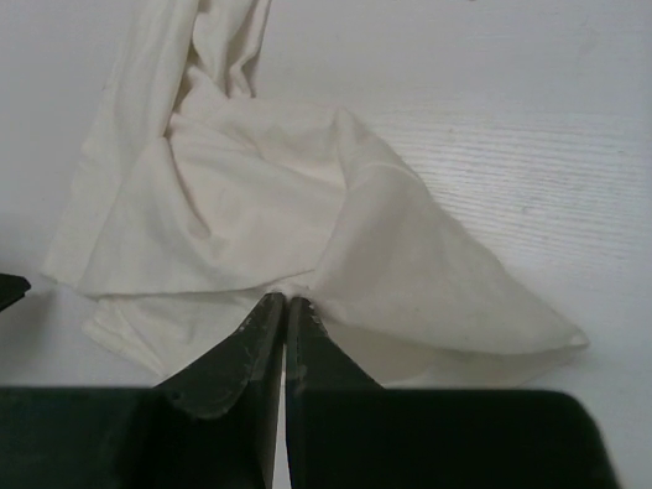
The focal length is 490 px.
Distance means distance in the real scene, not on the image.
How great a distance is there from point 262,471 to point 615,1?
353mm

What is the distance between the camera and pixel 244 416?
6.8 centimetres

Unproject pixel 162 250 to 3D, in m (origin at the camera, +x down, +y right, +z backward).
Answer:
(0.005, -0.145, -0.425)

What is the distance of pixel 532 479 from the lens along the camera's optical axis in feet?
0.102

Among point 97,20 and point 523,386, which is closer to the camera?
point 523,386

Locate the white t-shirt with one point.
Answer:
[281, 199]

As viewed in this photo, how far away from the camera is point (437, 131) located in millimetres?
345

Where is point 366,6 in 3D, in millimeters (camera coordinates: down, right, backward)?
(-185, 31, -381)

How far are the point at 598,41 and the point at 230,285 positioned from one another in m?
0.307

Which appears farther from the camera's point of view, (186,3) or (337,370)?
(186,3)

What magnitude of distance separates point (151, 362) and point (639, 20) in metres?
0.434

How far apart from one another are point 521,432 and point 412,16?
382mm

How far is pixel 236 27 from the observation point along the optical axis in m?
0.427

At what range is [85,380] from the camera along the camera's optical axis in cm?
43.9

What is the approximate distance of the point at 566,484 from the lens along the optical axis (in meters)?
0.031

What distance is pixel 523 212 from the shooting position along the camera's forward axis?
31.6cm

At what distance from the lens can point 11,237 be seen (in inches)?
20.01

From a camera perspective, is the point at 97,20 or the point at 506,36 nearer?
the point at 506,36
